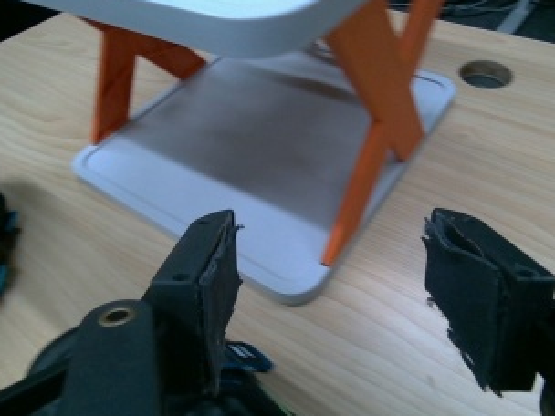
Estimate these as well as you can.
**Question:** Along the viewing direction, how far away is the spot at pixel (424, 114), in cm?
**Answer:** 33

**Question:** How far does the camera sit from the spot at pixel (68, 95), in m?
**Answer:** 0.43

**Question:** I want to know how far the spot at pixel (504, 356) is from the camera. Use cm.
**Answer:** 7

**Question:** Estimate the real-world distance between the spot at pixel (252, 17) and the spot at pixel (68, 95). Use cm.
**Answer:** 39

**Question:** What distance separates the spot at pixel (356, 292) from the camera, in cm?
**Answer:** 24

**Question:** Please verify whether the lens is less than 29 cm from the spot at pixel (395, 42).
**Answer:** Yes.

